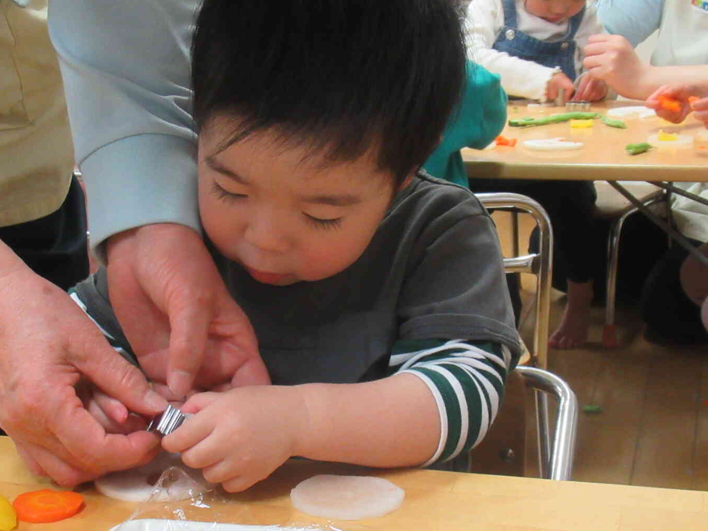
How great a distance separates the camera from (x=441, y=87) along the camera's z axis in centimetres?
86

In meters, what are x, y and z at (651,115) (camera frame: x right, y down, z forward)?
(0.68, -0.34, 2.25)

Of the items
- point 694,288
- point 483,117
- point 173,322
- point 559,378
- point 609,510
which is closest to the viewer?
point 609,510

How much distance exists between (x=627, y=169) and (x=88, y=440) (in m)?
1.33

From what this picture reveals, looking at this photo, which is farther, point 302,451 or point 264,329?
point 264,329

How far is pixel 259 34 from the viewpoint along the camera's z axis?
82cm

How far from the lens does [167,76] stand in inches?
37.8

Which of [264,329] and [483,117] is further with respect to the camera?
[483,117]

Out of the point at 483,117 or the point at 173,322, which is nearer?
the point at 173,322

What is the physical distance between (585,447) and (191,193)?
1541 mm

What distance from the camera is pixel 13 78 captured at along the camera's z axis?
108 cm

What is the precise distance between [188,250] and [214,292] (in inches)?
1.9

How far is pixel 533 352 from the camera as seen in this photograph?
2.57 m

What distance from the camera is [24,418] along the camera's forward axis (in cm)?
69

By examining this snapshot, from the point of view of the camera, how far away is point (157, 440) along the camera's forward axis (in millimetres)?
737

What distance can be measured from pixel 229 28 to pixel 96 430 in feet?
1.20

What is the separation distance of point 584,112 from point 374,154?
163cm

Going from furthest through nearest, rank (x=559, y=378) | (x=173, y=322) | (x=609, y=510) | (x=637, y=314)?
(x=637, y=314)
(x=559, y=378)
(x=173, y=322)
(x=609, y=510)

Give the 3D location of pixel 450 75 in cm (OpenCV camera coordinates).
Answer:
(9, -17, 87)

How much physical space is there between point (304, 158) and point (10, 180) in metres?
0.47

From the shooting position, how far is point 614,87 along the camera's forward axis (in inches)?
93.5

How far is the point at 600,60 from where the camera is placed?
2.30m

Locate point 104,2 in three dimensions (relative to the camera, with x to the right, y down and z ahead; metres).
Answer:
(-0.24, -0.26, 0.94)
